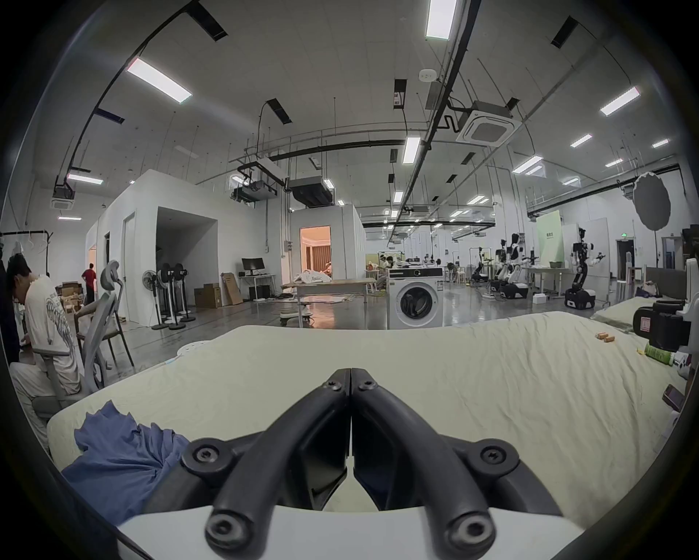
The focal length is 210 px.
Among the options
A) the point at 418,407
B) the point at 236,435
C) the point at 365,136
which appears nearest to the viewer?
the point at 236,435

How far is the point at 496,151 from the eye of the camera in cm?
421.3

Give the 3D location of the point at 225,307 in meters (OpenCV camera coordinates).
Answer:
(-3.185, 0.683, 4.640)

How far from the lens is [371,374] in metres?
0.55

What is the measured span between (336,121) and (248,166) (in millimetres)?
2871

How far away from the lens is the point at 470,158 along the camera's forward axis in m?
6.49

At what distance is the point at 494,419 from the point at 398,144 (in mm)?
5072

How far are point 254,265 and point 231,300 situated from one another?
1299 mm

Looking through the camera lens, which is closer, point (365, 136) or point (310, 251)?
point (365, 136)

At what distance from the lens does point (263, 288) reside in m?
5.80

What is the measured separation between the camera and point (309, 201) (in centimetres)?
626.2

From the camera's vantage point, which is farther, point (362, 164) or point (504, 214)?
point (362, 164)

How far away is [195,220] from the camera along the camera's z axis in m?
4.20

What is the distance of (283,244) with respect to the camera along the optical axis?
21.590ft

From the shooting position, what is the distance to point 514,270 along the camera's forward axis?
3888 mm

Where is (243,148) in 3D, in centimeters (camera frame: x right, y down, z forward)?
(-365.9, -449.5, 550.4)

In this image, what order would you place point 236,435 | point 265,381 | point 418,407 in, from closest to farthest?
point 236,435, point 418,407, point 265,381

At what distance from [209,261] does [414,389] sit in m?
5.76

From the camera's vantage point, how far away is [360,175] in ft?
27.73

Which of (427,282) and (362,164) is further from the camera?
(362,164)

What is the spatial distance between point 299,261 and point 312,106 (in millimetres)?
5051

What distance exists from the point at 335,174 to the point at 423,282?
809.0 centimetres

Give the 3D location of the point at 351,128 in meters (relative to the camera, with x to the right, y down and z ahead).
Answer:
(0.054, -4.579, 5.154)
